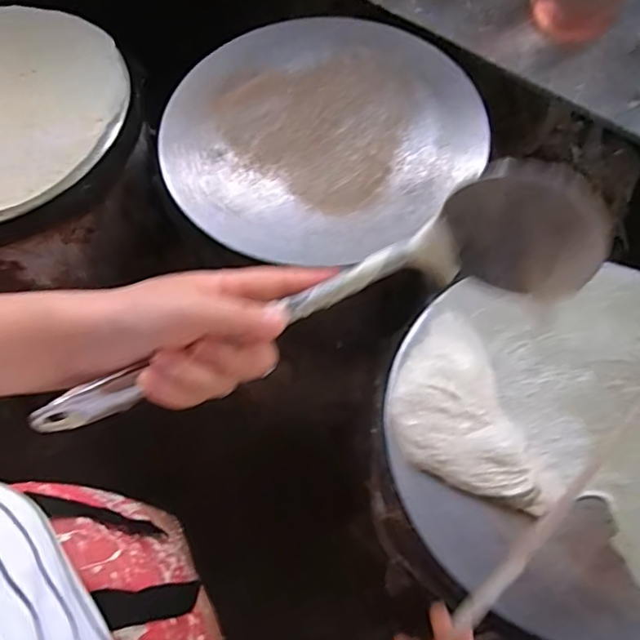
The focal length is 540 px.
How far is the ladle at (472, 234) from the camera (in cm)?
30.4
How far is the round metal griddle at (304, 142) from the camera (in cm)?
63.1
